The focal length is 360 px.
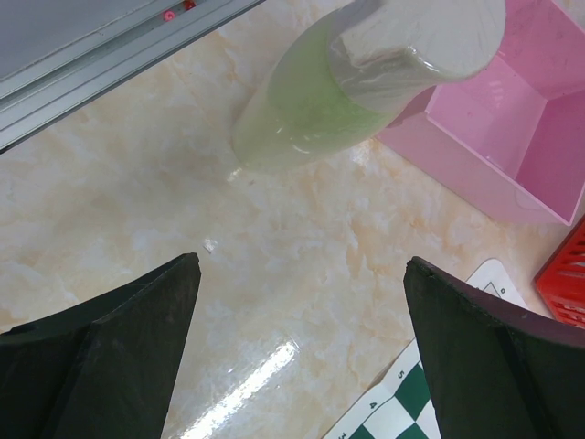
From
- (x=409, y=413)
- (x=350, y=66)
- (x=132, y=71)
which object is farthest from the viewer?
(x=409, y=413)

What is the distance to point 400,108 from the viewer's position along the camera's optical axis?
0.500ft

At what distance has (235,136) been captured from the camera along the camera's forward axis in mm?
261

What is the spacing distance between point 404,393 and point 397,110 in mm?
271

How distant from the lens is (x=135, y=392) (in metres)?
0.10

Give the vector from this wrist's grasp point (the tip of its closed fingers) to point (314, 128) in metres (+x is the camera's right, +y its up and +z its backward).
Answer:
(0.008, 0.063, -0.024)

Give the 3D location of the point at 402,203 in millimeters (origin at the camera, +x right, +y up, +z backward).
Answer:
(95, 15, -322)

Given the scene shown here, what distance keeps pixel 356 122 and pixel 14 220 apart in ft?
0.73

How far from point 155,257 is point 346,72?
0.622 feet

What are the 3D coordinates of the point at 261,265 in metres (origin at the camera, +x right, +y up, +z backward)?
(-0.028, -0.036, -0.280)

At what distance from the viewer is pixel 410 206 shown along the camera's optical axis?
325 mm

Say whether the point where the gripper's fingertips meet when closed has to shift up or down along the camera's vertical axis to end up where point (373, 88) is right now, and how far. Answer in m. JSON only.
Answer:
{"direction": "up", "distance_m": 0.068}

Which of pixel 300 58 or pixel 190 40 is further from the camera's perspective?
pixel 190 40

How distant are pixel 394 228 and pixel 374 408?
160 millimetres

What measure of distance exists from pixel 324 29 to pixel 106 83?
18.7 centimetres

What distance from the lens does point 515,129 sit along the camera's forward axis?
0.36 metres

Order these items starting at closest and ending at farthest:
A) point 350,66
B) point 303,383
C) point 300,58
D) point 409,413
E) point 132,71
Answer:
point 350,66 → point 300,58 → point 132,71 → point 303,383 → point 409,413

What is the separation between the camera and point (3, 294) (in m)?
0.22

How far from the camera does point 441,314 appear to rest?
0.11 meters

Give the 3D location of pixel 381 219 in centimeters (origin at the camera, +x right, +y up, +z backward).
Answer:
(7.4, 0.0, -31.5)

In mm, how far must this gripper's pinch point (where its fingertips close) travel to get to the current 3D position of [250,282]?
136

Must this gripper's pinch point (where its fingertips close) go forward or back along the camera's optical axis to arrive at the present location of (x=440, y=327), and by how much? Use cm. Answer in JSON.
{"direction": "back", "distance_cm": 4.0}

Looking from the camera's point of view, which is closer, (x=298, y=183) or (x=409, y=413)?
(x=298, y=183)

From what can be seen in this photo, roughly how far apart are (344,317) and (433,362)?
0.631 feet

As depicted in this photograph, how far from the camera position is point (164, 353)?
0.11m

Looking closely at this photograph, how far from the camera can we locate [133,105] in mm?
249
